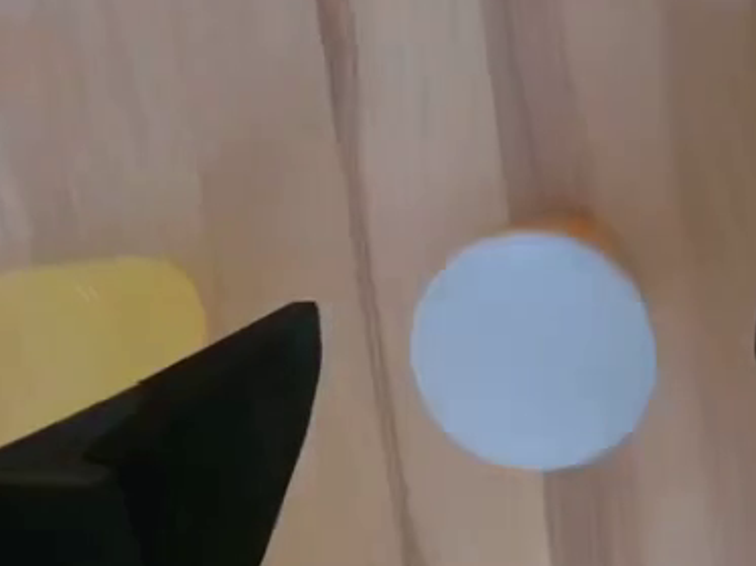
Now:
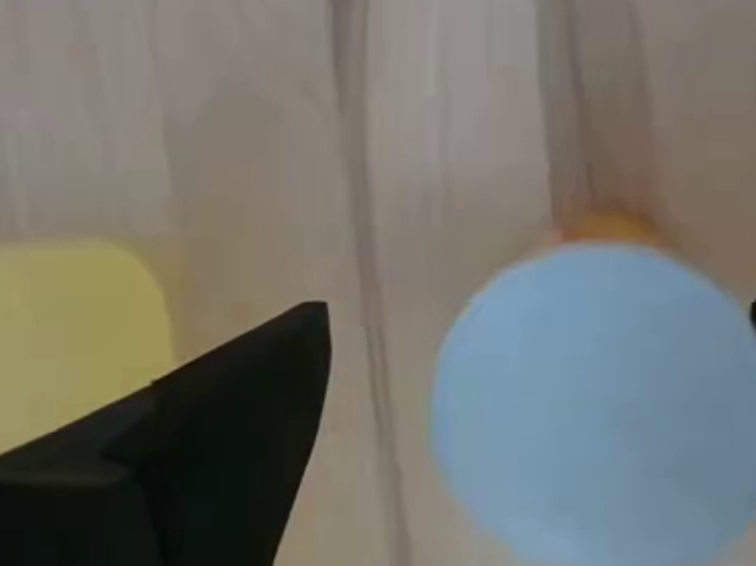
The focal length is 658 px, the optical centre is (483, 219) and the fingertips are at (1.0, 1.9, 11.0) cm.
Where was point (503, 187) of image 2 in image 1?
[470, 198]
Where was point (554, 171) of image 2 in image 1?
[509, 182]
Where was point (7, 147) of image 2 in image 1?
[70, 182]
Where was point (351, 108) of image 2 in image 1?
[346, 140]
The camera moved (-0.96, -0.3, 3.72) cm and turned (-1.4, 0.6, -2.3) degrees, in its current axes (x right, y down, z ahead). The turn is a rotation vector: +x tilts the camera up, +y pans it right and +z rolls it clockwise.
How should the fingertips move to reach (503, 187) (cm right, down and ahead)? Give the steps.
In image 1: (470, 198)
Lens distortion: small
With the camera's turn undone = (470, 198) rotated by (1.4, -0.6, 2.3) degrees = (464, 181)
Disparity in x = 464 - 503 = -39 px
Pixels from centre = 464 - 483 = -19 px
Depth = (focal length * move right - pixels from centre * move ahead) / disparity = (658 * (-0.96) - (-19) * 3.72) / (-39) = (-631.68 - (-70.68)) / (-39) = -561 / (-39) = 14.4 cm
Right of the camera = (x - centre x) * depth / focal length = (503 - 483) * 14.4 / 658 = 0.4 cm
Down from the camera = (y - centre y) * depth / focal length = (187 - 219) * 14.4 / 658 = -0.7 cm
Offset = (right, down, depth) - fingertips = (0.4, -0.7, 14.4) - (1.0, 1.9, 11.0) = (-0.6, -2.6, 3.4) cm
Between the fingers? no
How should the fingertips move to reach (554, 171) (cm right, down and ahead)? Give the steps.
In image 1: (509, 182)
Lens distortion: small
With the camera's turn undone = (509, 182) rotated by (1.4, -0.6, 2.3) degrees = (504, 167)
Disparity in x = 504 - 554 = -50 px
Pixels from centre = 504 - 483 = 21 px
Depth = (focal length * move right - pixels from centre * move ahead) / disparity = (658 * (-0.96) - 21 * 3.72) / (-50) = (-631.68 - 78.12) / (-50) = -709.8 / (-50) = 14.2 cm
Right of the camera = (x - centre x) * depth / focal length = (554 - 483) * 14.2 / 658 = 1.5 cm
Down from the camera = (y - centre y) * depth / focal length = (171 - 219) * 14.2 / 658 = -1.0 cm
Offset = (right, down, depth) - fingertips = (1.5, -1.0, 14.2) - (1.0, 1.9, 11.0) = (0.5, -2.9, 3.2) cm
Between the fingers? no
